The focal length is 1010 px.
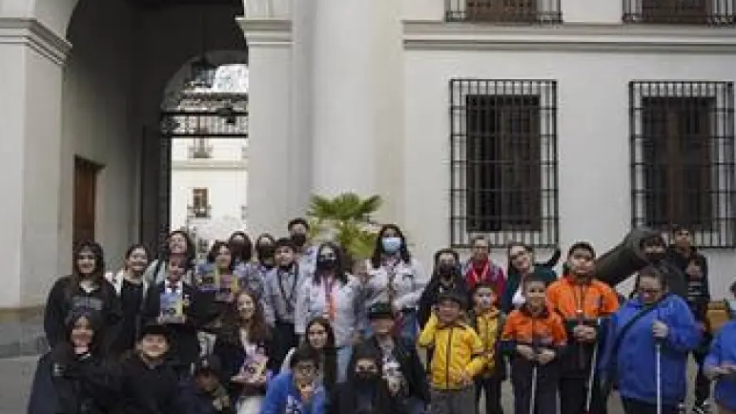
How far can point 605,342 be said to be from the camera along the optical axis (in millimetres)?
7122

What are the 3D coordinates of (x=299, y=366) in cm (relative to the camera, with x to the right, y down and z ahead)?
(-50, 117, 737)

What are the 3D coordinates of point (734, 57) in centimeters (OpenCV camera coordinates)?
(575, -234, 1565)

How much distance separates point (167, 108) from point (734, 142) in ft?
49.0

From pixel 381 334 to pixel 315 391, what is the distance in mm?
651

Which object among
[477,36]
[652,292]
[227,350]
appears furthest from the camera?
[477,36]

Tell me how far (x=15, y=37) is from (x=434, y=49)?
6482mm

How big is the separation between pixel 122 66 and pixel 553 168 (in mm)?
11585

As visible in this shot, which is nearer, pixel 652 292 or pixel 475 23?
pixel 652 292

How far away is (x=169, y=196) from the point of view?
2717 cm

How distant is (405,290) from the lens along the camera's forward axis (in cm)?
874

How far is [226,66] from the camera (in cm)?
2666

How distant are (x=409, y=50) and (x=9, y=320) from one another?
7.40m

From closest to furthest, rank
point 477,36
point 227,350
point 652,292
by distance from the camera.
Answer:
point 652,292
point 227,350
point 477,36

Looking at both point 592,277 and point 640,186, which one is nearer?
point 592,277

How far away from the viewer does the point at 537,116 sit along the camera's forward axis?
612 inches

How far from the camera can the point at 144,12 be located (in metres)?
24.3

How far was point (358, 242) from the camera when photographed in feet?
38.4

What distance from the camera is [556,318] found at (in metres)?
7.29

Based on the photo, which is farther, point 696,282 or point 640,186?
point 640,186

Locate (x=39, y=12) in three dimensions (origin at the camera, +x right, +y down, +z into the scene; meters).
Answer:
(-5.21, -3.08, 16.22)

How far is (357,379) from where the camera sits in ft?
23.3

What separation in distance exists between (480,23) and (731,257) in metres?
5.29
